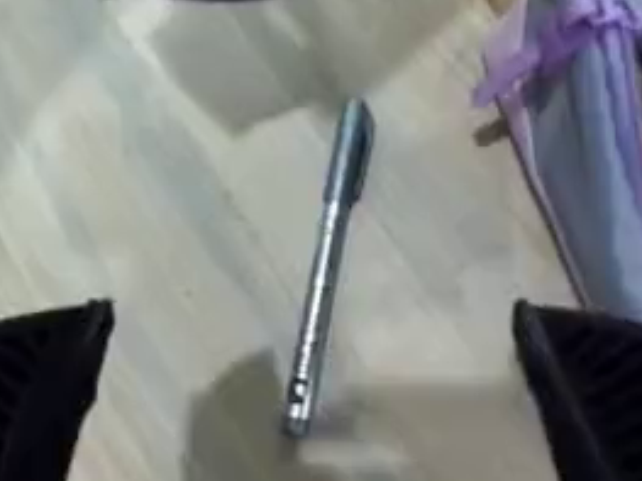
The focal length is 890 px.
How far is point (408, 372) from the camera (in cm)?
37.2
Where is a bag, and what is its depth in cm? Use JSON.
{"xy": [599, 20], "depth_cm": 28.4}
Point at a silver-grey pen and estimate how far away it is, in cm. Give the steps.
Location: (355, 133)
Edge pixels: (291, 435), (362, 101)
Span in pixels = √((362 - 291)² + (435 - 101)²) = 341 px
Actual span ≈ 14.3 cm
Distance from the camera = focal length × actual span / span in pixels = 890 × 14.3 / 341 = 37.3 cm
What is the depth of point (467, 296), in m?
0.373
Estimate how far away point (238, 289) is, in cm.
38.7
